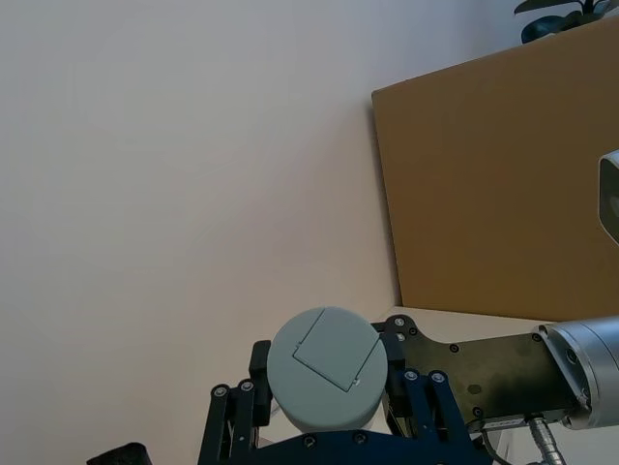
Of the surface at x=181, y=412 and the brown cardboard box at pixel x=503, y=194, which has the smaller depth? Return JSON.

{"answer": "surface at x=181, y=412"}

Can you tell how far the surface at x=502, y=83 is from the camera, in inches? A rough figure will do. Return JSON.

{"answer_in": 27}

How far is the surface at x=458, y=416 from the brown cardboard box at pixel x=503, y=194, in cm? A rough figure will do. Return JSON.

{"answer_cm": 69}

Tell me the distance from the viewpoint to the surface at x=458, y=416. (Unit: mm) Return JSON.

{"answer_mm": 149}

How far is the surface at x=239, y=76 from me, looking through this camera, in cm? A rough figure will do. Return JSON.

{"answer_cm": 60}

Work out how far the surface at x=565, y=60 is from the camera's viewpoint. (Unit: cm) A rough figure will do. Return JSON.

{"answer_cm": 63}

